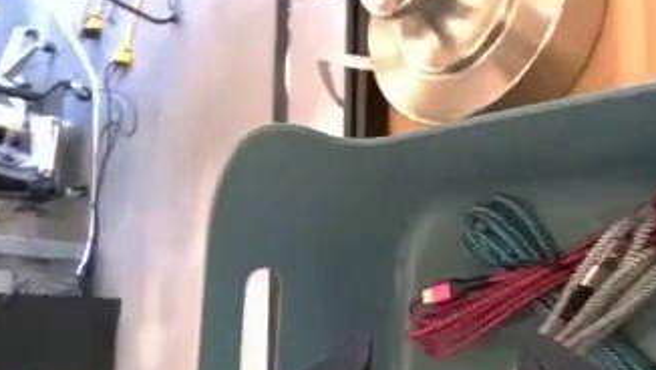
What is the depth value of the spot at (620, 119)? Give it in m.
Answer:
Approximately 0.23 m.
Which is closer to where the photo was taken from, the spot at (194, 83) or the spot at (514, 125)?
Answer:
I'd say the spot at (514, 125).
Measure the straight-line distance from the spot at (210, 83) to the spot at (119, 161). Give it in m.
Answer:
Around 0.70 m, point to point.
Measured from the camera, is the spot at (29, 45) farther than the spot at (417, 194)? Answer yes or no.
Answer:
yes
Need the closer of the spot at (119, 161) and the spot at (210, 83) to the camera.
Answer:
The spot at (210, 83) is the nearer one.
